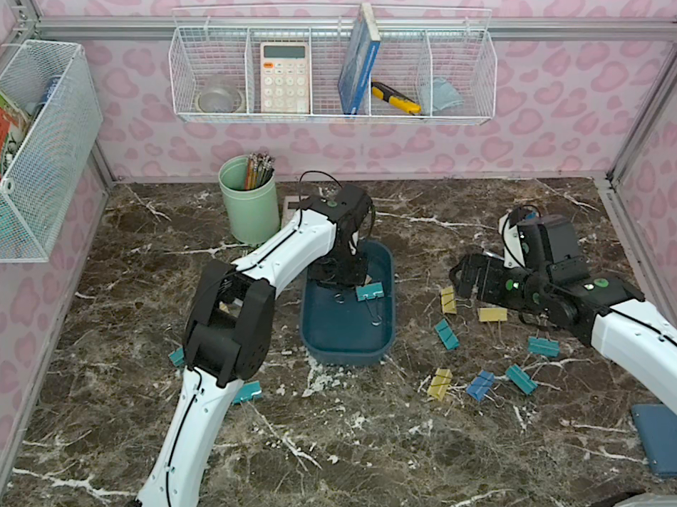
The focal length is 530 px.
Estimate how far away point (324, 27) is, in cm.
94.1
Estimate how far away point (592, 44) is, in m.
1.02
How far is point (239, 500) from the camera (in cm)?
80.5
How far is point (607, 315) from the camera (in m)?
0.56
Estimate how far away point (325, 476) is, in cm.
82.5
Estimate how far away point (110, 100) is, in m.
1.11
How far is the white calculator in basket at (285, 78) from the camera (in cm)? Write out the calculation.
Endpoints: (285, 40), (285, 115)
Physical size ≈ 13.3 cm
Size in pixels = 115 - 40 = 75 px
Distance from the camera = focal length × physical size / size in pixels = 530 × 13.3 / 75 = 94.0 cm
